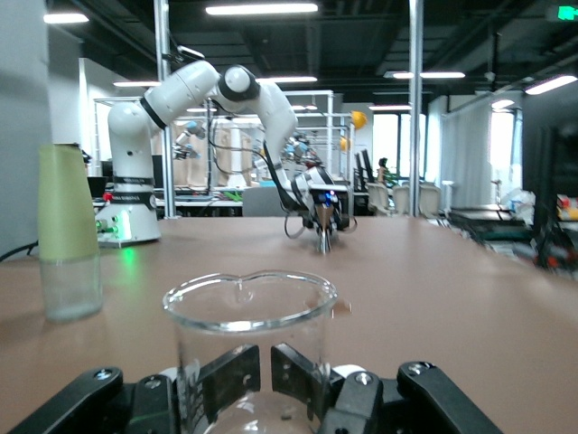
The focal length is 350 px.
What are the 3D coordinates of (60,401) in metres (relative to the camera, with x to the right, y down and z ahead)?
(-0.059, 0.047, 0.089)

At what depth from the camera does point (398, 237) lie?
43.59 inches

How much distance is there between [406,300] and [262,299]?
46.9 centimetres

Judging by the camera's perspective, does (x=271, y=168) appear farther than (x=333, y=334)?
Yes

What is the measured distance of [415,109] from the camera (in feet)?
5.132

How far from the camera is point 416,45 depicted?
1504 mm

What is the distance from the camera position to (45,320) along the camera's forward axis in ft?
1.565

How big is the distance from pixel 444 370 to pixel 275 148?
0.869 metres

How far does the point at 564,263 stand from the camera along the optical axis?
2.503 feet

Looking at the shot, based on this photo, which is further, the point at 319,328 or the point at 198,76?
the point at 198,76

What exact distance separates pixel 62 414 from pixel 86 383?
11 millimetres

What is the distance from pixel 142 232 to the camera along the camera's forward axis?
1.007 m

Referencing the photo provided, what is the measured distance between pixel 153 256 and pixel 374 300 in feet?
1.879

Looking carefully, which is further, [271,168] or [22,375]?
[271,168]

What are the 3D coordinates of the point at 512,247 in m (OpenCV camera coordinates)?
(0.613, 0.080, 0.960)

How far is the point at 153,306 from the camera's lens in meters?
0.533

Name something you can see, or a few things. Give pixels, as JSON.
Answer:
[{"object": "clear glass beaker", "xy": [250, 335]}]

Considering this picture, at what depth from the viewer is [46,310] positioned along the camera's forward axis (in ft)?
1.564
